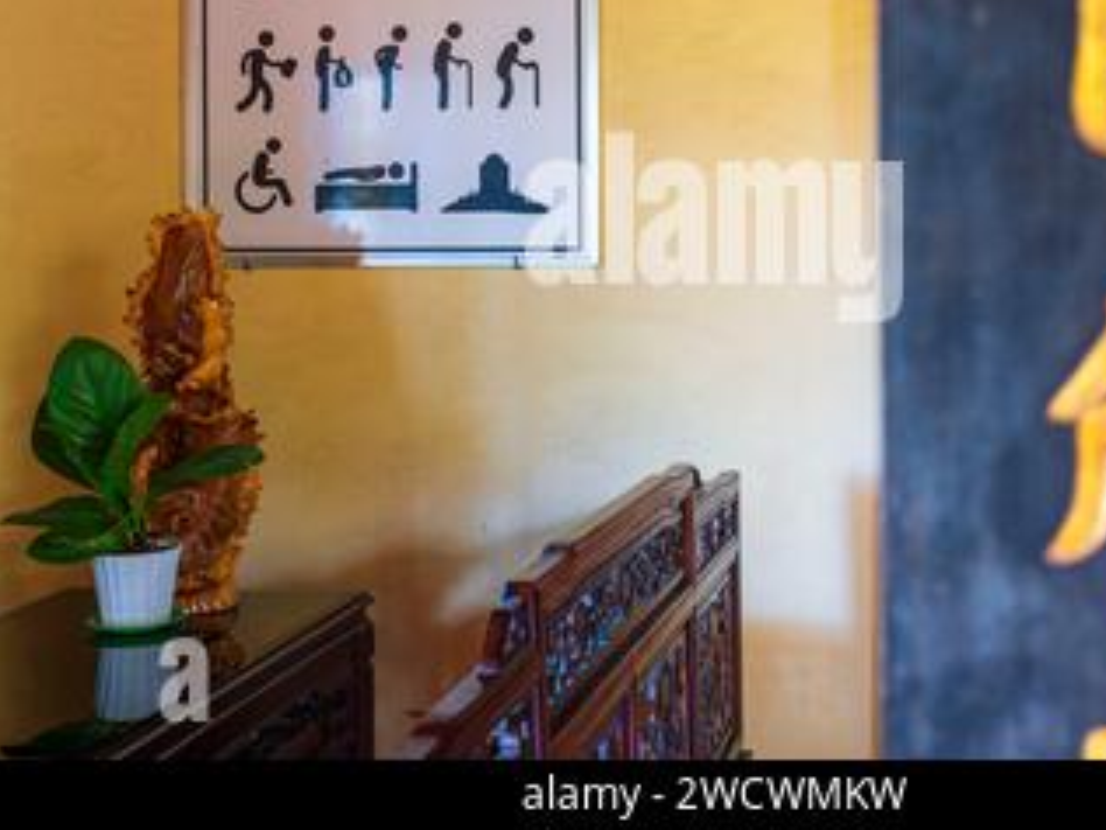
[request] Report the depth value at the carved wooden chair back at (614,639). Answer in centimetres. No need to be exact. Answer in JSON.
[reply] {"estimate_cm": 273}
[request] Camera distance of the white sign board at (397,54) in centimetres? No need to be exact. Answer in JSON.
[reply] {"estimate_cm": 362}
[request] How much distance separates the camera from the carved wooden sculpture at (201,400) in centimetres? No need to be exact. Answer in JSON.
[reply] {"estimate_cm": 316}
[request] What distance is there between the carved wooden chair back at (614,639) and the carved wooden sculpture at (201,400) in centimetres? No need to be exact. Answer in JSON.
[reply] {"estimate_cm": 80}
[request] How far apart, point to point, are the white sign board at (397,54) and the spot at (64,131) in centimetres? No need to be exact. Answer in JSON.
[reply] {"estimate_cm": 60}
